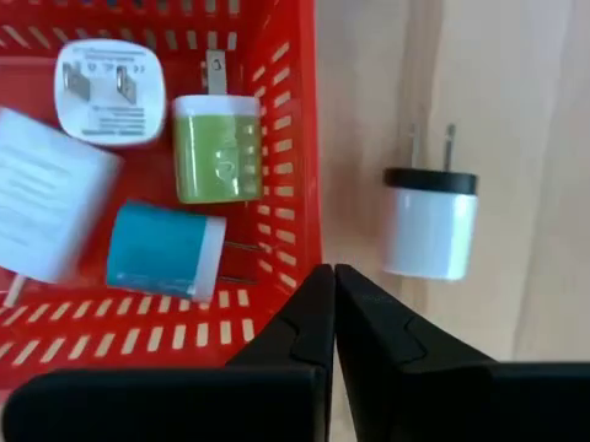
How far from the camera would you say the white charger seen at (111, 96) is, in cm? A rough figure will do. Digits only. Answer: 13
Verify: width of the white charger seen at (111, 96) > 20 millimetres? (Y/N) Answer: Y
